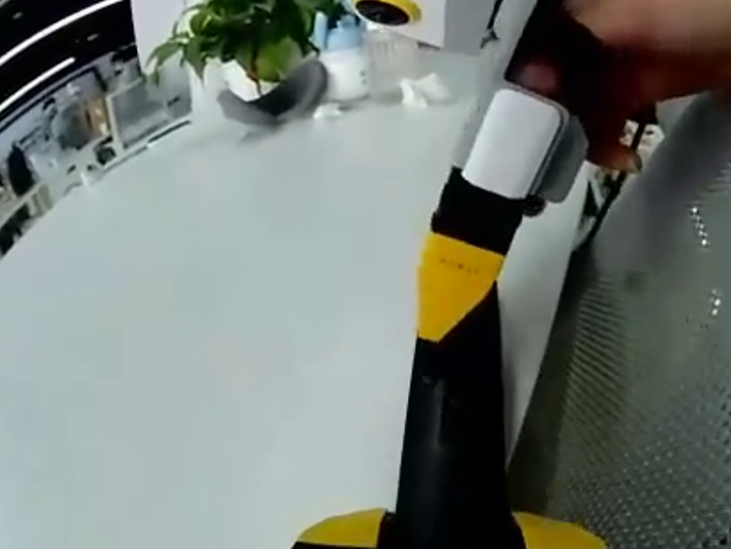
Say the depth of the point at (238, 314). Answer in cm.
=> 21.9 centimetres
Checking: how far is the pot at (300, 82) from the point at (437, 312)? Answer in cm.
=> 56.6 centimetres
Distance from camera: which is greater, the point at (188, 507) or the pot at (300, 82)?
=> The pot at (300, 82)
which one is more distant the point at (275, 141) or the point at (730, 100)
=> The point at (275, 141)
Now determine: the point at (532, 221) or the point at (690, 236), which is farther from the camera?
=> The point at (532, 221)
